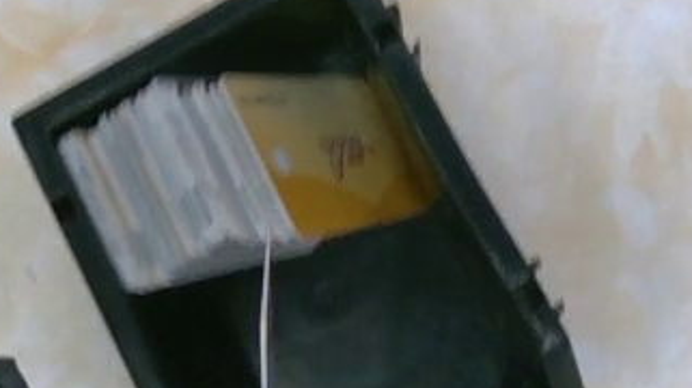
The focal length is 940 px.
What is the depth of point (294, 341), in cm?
35.6
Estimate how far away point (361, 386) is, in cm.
35.1
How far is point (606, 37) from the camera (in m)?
0.344
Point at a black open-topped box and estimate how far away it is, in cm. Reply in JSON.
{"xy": [425, 378], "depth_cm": 34.8}
